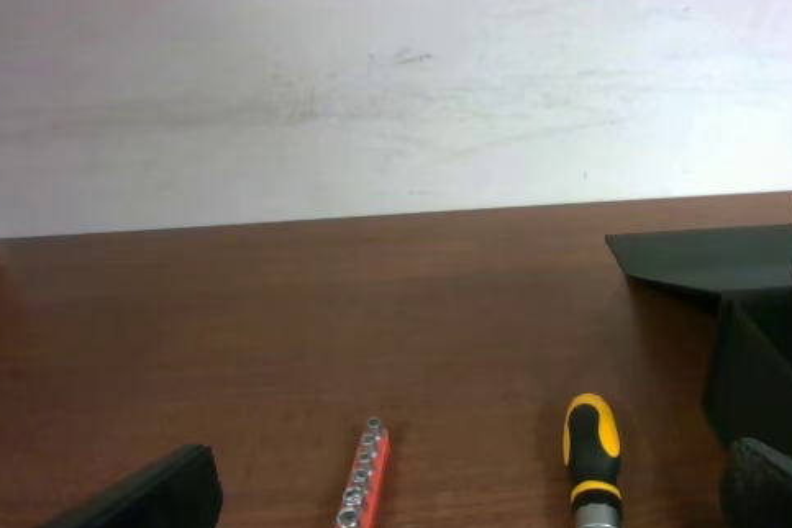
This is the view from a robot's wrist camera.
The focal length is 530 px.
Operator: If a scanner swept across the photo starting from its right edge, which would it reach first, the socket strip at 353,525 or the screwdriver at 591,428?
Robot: The screwdriver
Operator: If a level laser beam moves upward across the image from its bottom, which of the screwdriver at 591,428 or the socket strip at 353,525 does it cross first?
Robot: The socket strip
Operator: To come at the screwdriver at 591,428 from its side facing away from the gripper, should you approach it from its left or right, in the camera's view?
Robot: Right
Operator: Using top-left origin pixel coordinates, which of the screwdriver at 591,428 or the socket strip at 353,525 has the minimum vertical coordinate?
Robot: The screwdriver
